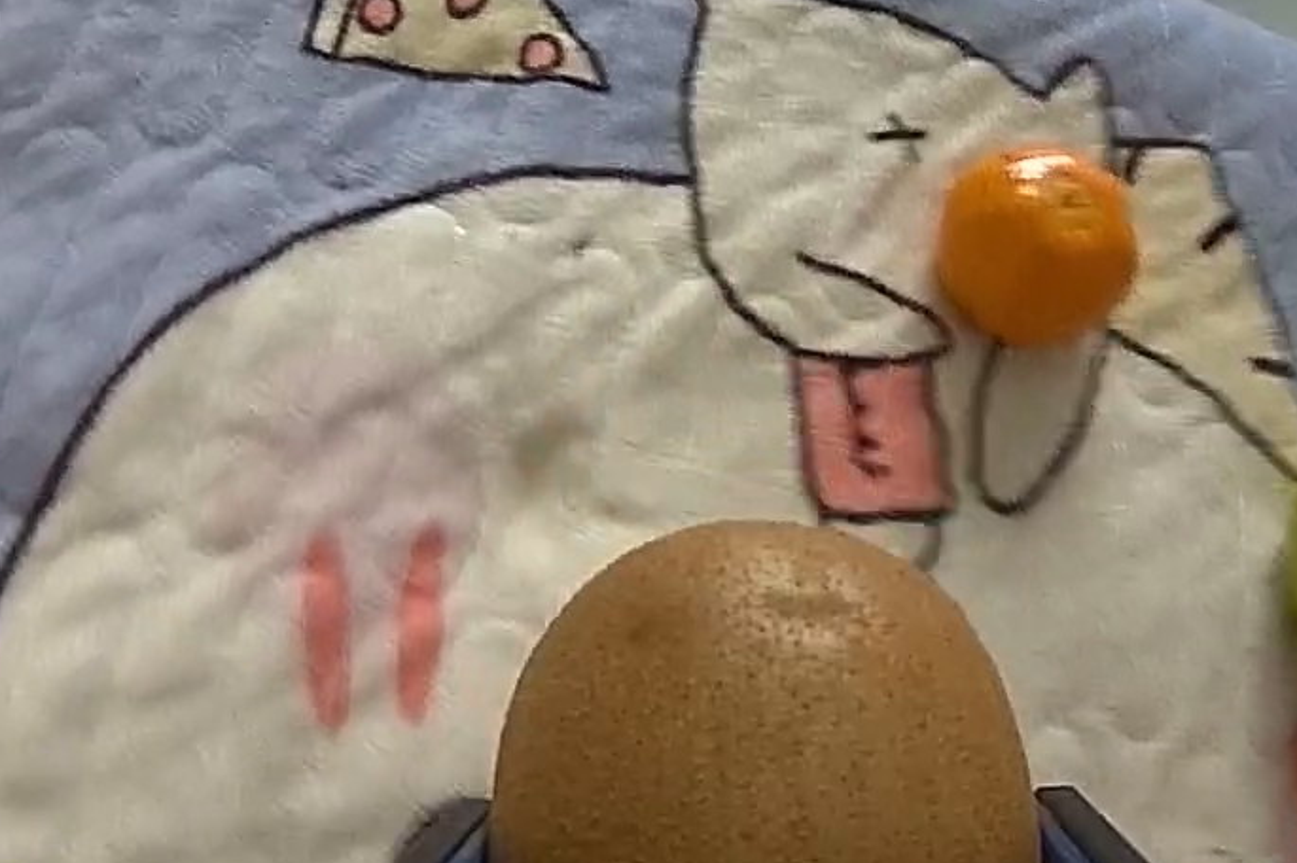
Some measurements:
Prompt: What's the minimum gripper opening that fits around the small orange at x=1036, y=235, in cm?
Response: Maybe 3.6cm.

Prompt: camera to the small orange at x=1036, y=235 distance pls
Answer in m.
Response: About 0.239m.

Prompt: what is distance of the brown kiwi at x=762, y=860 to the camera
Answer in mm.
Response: Close to 117mm.

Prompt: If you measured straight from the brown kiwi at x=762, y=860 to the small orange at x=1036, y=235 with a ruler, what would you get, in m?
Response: roughly 0.151m

